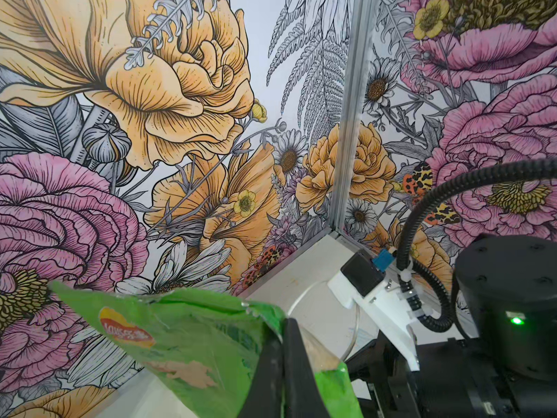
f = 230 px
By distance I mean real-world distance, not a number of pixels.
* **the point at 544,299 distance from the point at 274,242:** 57 centimetres
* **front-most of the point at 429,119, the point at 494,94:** the point at 494,94
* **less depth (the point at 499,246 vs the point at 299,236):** the point at 499,246
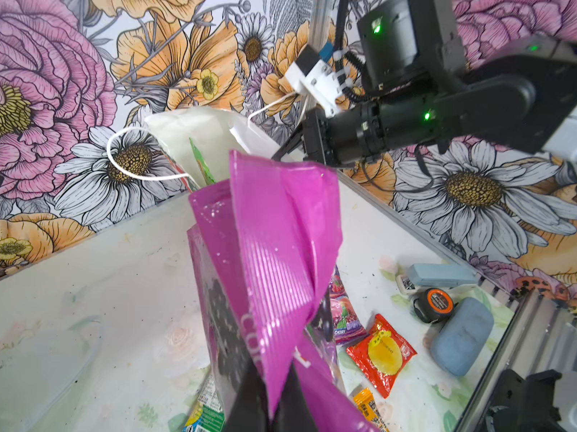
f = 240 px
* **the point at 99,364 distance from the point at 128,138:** 42 centimetres
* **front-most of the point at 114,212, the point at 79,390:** the point at 79,390
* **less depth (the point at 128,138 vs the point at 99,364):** the point at 99,364
